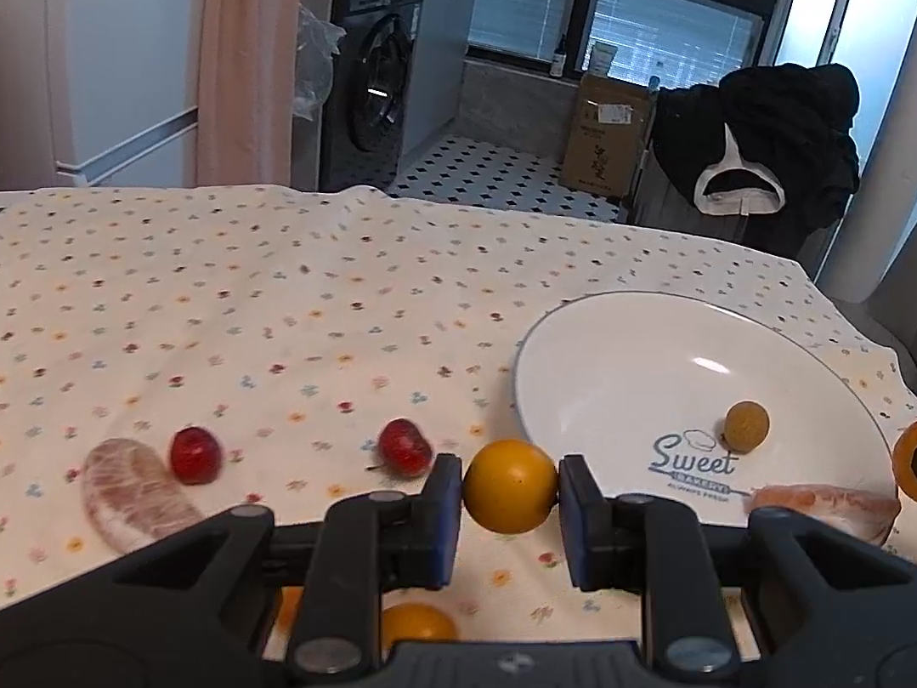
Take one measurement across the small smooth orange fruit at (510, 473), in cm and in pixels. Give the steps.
True size ≈ 2.2 cm
Edge pixels: (510, 439), (510, 535)
Size in the image = 535 − 439 = 96 px
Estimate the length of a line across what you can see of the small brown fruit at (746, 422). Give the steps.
True size ≈ 2.9 cm
Edge pixels: (740, 454), (751, 401)
Size in the image = √((751 − 740)² + (454 − 401)²) = 54 px
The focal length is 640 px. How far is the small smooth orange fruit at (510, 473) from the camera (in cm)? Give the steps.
Depth = focal length × true size ÷ size in the image = 640 × 2.2 ÷ 96 = 14.7 cm
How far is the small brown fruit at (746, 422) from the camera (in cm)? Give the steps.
Depth = focal length × true size ÷ size in the image = 640 × 2.9 ÷ 54 = 34.4 cm
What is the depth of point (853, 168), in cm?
111.6
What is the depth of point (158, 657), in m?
0.052
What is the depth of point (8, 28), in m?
0.645
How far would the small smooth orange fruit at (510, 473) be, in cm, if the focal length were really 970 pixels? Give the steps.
Depth = focal length × true size ÷ size in the image = 970 × 2.2 ÷ 96 = 22.2 cm
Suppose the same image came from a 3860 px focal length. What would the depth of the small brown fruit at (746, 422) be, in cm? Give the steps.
Depth = focal length × true size ÷ size in the image = 3860 × 2.9 ÷ 54 = 207.3 cm
